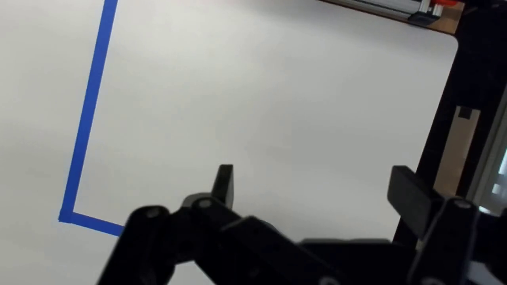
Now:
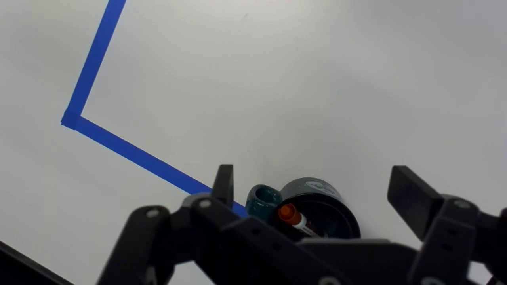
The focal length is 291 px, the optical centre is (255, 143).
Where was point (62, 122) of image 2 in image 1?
[59, 220]
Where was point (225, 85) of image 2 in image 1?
[177, 168]
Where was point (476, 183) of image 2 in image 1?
[359, 198]
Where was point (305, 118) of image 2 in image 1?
[238, 179]
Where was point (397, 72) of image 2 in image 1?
[291, 137]
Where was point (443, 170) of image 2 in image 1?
[336, 194]
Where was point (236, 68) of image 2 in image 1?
[182, 155]
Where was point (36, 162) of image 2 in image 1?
[44, 254]
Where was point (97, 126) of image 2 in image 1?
[88, 216]
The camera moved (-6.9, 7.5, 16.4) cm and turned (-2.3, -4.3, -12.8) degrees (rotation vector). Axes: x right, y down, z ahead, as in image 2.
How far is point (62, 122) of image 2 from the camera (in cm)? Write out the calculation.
Same point in image 1: (59, 220)
Lens distortion: small
With the camera's turn undone = (59, 220) rotated by (2.3, 4.3, 12.8) degrees = (80, 164)
Shift in y = 164 - 122 = 42 px
Pixels from centre = 164 - 143 = 21 px
Depth = (focal length * move down - pixels from centre * move ahead) / shift = (291 * 7.5 - 21 * 16.4) / 42 = (2182.5 - 344.4) / 42 = 1838.1 / 42 = 43.8 cm
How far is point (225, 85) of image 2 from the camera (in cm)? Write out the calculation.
Same point in image 1: (177, 168)
Lens distortion: small
With the camera's turn undone = (177, 168) rotated by (2.3, 4.3, 12.8) degrees = (198, 141)
Shift in y = 141 - 85 = 56 px
Pixels from centre = 141 - 143 = -2 px
Depth = (focal length * move down - pixels from centre * move ahead) / shift = (291 * 7.5 - (-2) * 16.4) / 56 = (2182.5 - (-32.8)) / 56 = 2215.3 / 56 = 39.6 cm
